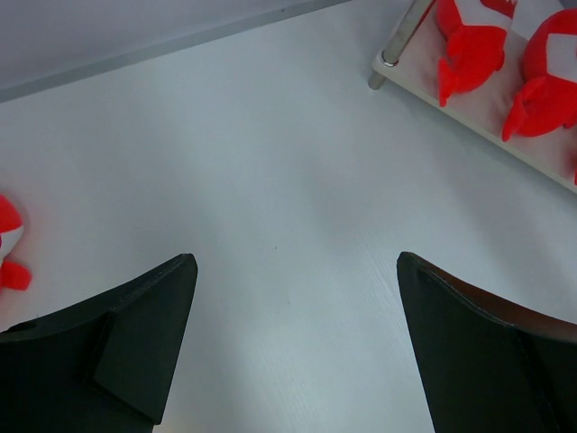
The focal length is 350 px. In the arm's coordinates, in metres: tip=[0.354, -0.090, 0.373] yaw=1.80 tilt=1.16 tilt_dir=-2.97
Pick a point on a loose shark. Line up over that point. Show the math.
Loose shark: pixel (7, 244)
Spot straight below the gripper: (264, 302)
Error right in the picture: about -0.311 m
Error up in the picture: about 0.062 m
Picture right, in the arm's axes = (cos(yaw), sin(yaw)) = (cos(1.80), sin(1.80)) = (-0.227, 0.974)
Picture up, in the arm's axes = (-sin(yaw), cos(yaw)) = (-0.974, -0.227)
Move = error right * picture right + error up * picture up = -0.311 * (-0.227, 0.974) + 0.062 * (-0.974, -0.227) = (0.010, -0.317) m
New position = tip + move = (0.354, -0.090) + (0.010, -0.317) = (0.364, -0.407) m
Distance to move = sqrt(0.010^2 + (-0.317)^2) = 0.317 m
Lined up before moving (within 0.02 m)? 0.317 >= 0.02, so no
